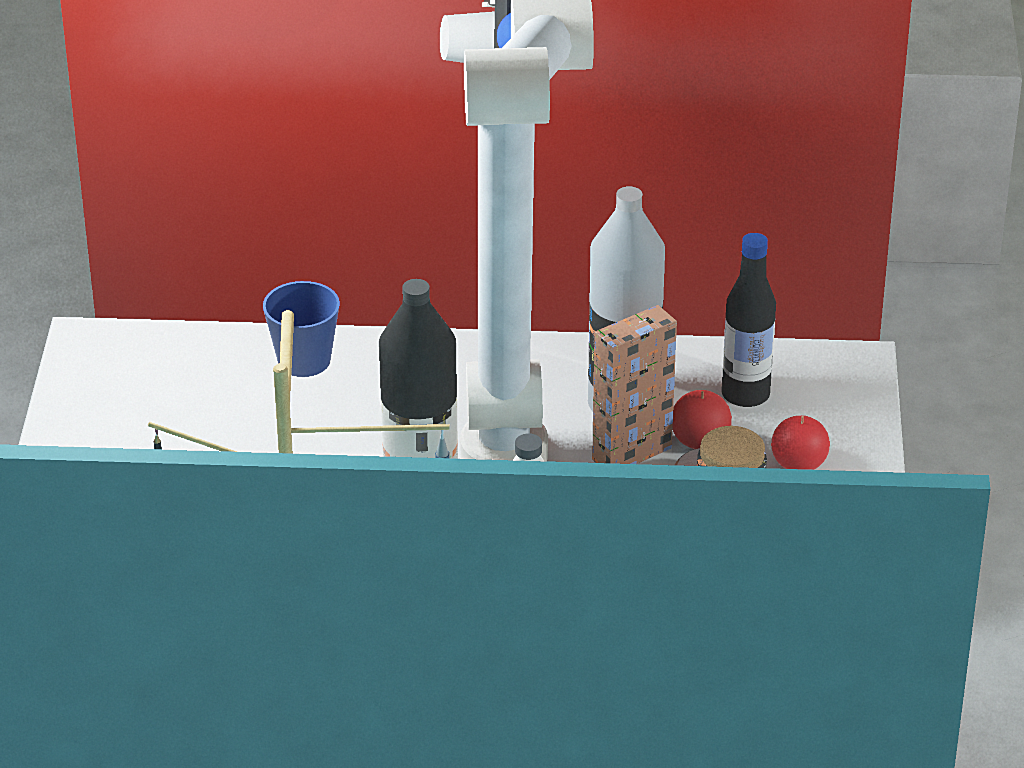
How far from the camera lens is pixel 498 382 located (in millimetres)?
3565

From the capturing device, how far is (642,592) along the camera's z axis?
9.795ft

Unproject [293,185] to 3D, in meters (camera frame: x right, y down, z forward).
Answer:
(-0.292, -0.265, 4.108)

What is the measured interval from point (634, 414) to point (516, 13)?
0.523 meters

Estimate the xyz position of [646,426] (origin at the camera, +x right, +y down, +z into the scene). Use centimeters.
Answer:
(16.0, 5.0, 364.7)

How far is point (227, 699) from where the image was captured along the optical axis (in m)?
3.106

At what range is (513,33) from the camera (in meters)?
3.401

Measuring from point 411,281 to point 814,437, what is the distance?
21.01 inches

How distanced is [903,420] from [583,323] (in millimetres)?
1003

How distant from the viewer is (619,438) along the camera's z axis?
3630 mm

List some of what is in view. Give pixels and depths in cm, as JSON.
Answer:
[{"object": "cup", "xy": [308, 324], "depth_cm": 349.4}]

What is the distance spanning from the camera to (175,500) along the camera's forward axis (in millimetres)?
2940

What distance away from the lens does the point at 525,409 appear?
3.592 meters

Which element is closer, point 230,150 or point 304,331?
point 304,331

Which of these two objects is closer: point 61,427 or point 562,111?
point 61,427

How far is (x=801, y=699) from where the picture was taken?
3067 millimetres

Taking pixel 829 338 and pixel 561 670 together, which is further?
pixel 829 338

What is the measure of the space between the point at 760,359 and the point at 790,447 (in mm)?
141
